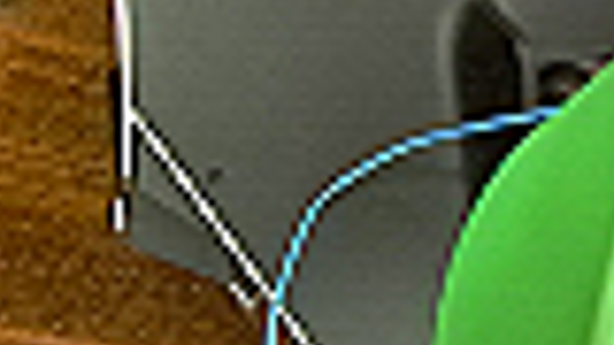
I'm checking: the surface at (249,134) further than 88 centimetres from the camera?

No

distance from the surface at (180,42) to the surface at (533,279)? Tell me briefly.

About 33.7 centimetres.

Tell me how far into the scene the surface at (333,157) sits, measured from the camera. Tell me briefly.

41.8 centimetres.

